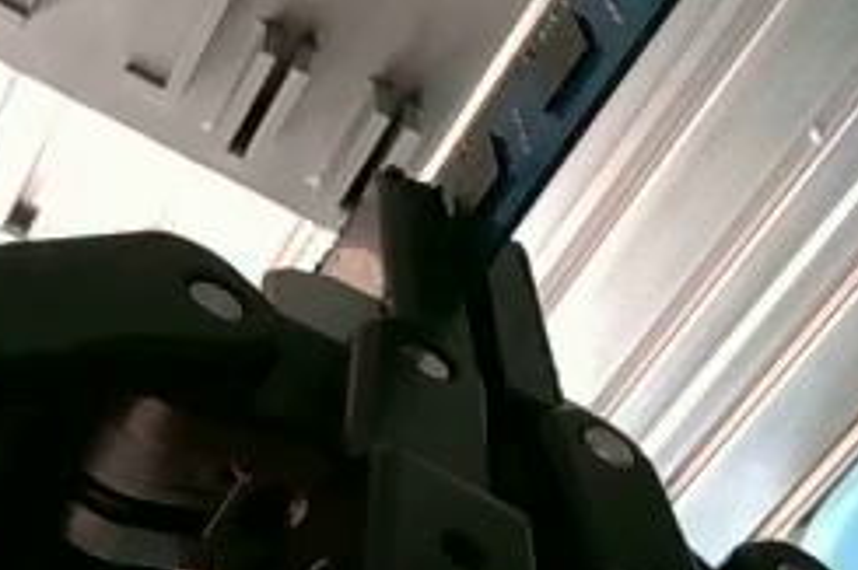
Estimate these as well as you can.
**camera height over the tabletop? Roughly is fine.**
roughly 0.39 meters

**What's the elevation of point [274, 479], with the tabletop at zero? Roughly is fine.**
roughly 0.30 meters

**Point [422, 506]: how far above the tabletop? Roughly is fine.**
roughly 0.31 meters

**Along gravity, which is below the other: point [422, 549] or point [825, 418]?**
point [825, 418]

